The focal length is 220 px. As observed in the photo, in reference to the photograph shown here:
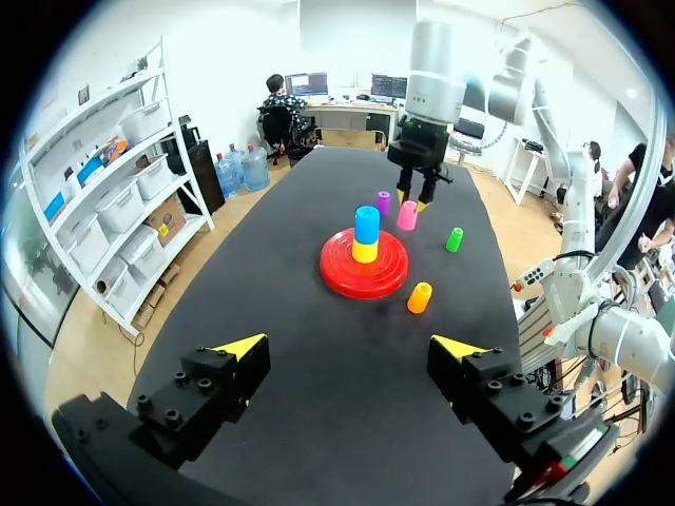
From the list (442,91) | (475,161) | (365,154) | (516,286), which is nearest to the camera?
(442,91)

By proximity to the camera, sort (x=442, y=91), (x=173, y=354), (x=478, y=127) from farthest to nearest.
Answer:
(x=478, y=127) > (x=173, y=354) > (x=442, y=91)

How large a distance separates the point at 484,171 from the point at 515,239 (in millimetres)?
1651

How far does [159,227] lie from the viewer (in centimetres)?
117.6

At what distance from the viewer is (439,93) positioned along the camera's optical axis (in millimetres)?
243

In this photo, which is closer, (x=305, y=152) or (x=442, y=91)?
(x=442, y=91)

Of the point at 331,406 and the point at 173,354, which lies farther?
the point at 173,354

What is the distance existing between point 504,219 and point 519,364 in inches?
78.74

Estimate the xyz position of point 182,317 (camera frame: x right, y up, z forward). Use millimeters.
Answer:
(-319, -116, 331)

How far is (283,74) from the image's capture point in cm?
233.8

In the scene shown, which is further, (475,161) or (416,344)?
(475,161)

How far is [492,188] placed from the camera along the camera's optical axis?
7.319ft

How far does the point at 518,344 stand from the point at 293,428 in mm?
400

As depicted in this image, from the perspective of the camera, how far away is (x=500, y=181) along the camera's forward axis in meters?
2.43

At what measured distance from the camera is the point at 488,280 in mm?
406

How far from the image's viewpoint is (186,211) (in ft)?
5.23

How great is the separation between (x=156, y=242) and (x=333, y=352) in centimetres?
147.6

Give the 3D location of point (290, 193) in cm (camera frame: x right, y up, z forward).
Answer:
(-17.3, 19.4, 63.6)

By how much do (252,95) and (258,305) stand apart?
2.92 m

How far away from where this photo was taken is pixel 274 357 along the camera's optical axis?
302 mm

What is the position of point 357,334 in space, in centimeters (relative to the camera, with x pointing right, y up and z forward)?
(1.4, -12.1, 33.5)

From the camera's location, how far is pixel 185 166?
1.18 metres

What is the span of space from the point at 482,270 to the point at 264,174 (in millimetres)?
2068
